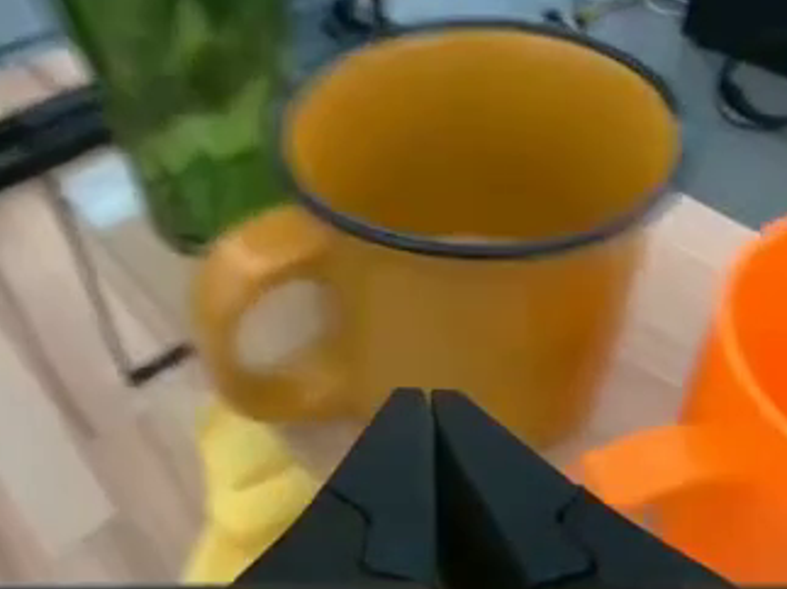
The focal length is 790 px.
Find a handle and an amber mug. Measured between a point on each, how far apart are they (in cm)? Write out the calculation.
Handle: pixel (654, 463), depth ≈ 15.4 cm
Amber mug: pixel (481, 137), depth ≈ 25.3 cm
Difference across the image ≈ 8.5 cm
Depth difference = 25.3 − 15.4 = 9.9 cm
Straight-line distance = √(difference across the image² + depth difference²) = √(8.5² + 9.9²) = 13.0 cm
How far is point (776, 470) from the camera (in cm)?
14.5
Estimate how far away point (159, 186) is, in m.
0.293
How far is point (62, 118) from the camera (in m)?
0.646
